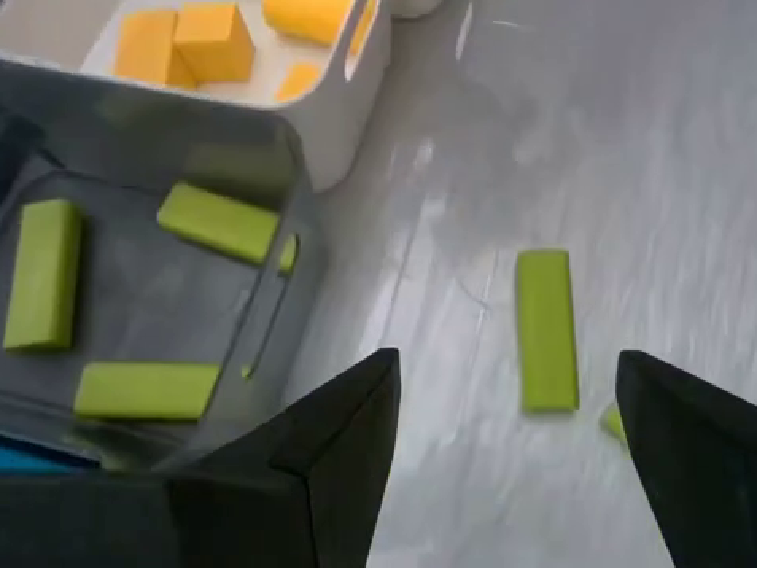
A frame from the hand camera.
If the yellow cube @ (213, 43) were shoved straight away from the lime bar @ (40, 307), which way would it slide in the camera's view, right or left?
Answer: Right.
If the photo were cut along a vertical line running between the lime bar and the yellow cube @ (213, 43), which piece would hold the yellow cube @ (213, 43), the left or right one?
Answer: Right.
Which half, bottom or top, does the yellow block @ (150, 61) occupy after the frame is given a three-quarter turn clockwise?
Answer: Bottom.
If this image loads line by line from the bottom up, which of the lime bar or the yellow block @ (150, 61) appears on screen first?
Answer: The lime bar.
